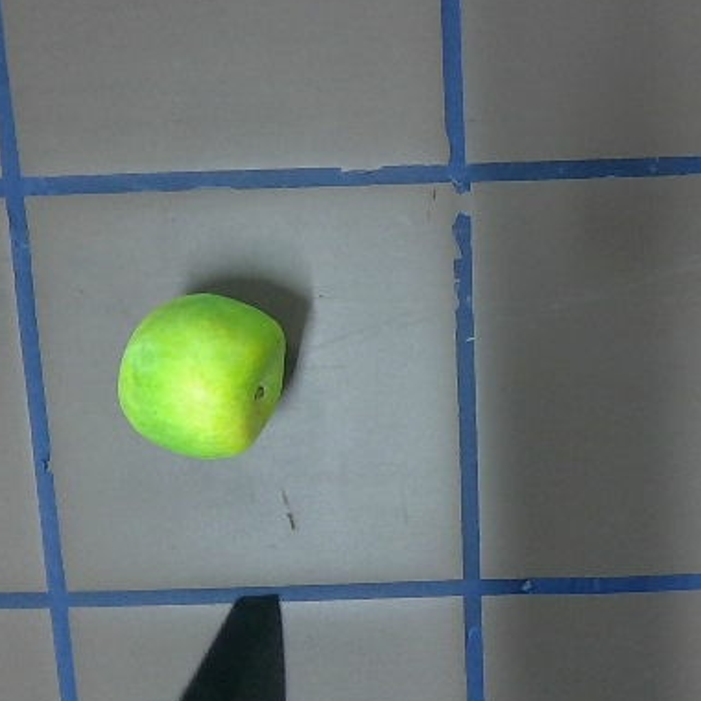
- In the picture, do the jaws of the gripper sit to the left or to the right of the green apple?
- right
- Does a forward translation of 400 mm leave the gripper's fingertips short of the point level with the green apple? True or false?
- false
